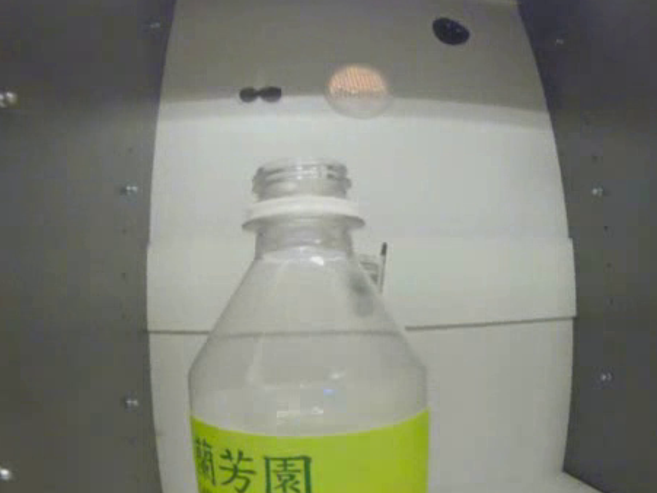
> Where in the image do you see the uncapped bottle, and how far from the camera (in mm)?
[309, 436], 89 mm
